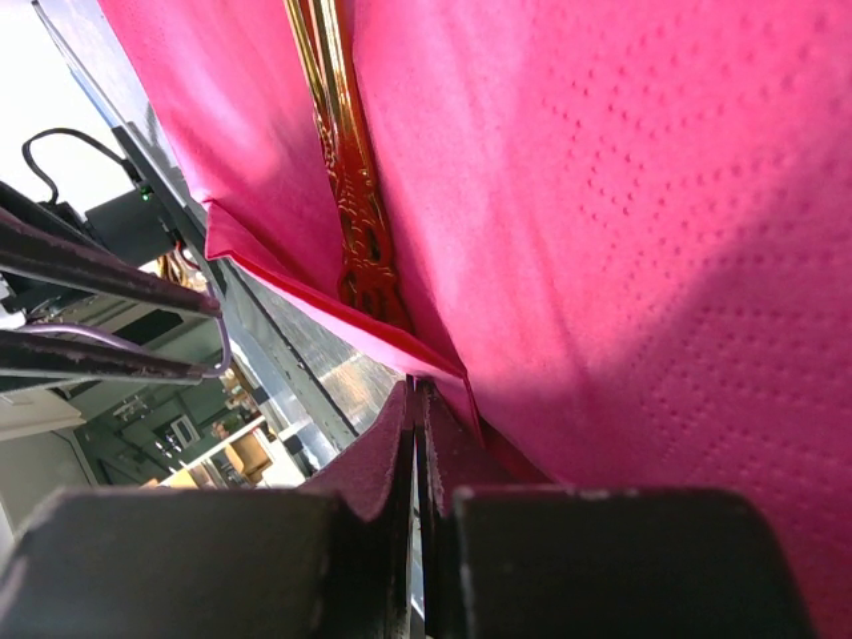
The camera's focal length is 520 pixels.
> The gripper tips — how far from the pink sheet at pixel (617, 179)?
About 102 mm.
